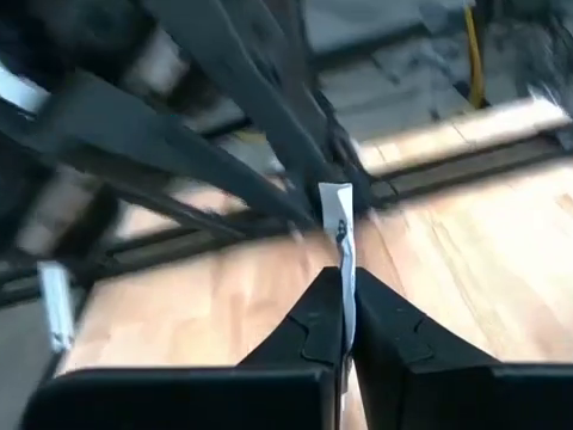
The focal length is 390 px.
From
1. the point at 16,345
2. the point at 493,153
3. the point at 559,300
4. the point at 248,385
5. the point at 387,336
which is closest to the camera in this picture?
the point at 248,385

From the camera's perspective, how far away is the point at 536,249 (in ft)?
1.338

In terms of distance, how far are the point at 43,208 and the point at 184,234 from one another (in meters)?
0.459

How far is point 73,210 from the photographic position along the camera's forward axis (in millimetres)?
151

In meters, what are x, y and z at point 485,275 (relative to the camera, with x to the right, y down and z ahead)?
(0.215, 0.065, 0.402)

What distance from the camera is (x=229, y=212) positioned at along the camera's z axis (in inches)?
23.99

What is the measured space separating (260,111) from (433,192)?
46.6 cm

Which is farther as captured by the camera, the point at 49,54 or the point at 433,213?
the point at 433,213

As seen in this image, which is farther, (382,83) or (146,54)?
(382,83)

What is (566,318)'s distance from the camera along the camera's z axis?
34.0cm

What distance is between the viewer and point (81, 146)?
0.121 m

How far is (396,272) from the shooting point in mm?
440

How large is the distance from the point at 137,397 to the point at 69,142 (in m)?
0.105

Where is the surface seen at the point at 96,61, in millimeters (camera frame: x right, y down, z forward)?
(-61, -50, 128)

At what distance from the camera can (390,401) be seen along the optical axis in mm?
65

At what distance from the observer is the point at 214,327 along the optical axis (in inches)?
17.88

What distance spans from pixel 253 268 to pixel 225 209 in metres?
0.154
